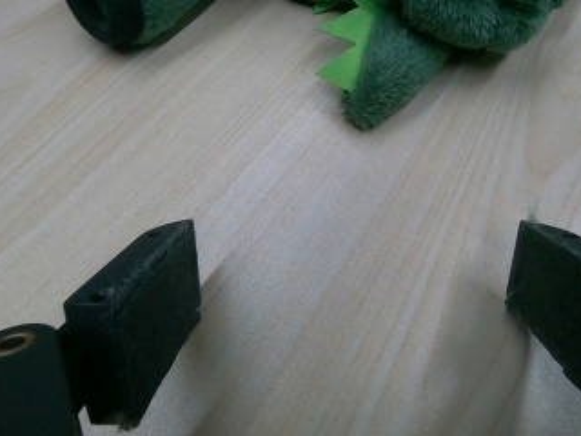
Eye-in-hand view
Is it more than 30 mm from the camera to pixel column 560, row 297? (yes/no)
Answer:
Yes
How far apart, point to point, are pixel column 115, row 251 and pixel column 407, row 351? Roughly is fine. Reply in plain English.
Answer:
Pixel column 407, row 351 lies at a distance from pixel column 115, row 251 of about 83 mm.
How far do you reckon pixel column 349, row 380 is from pixel column 11, row 198? Roughly is fine. Reply in plain English.
Answer:
The real-world distance between pixel column 349, row 380 and pixel column 11, row 198 is approximately 112 mm.
Depth estimate for pixel column 329, row 57, please. Roughly is fine. Reply in plain English.
Answer:
Pixel column 329, row 57 has a depth from the camera of 145 mm.
